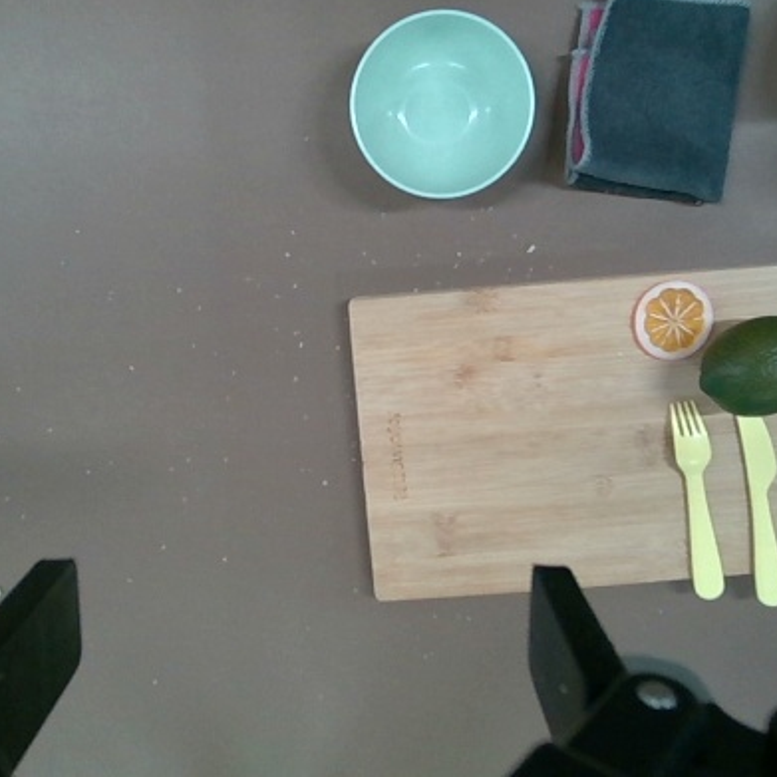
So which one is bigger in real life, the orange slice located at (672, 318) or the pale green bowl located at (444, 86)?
The pale green bowl.
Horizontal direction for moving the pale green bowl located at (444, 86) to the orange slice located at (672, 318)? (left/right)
Right.
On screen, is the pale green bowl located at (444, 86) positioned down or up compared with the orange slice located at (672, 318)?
Up.
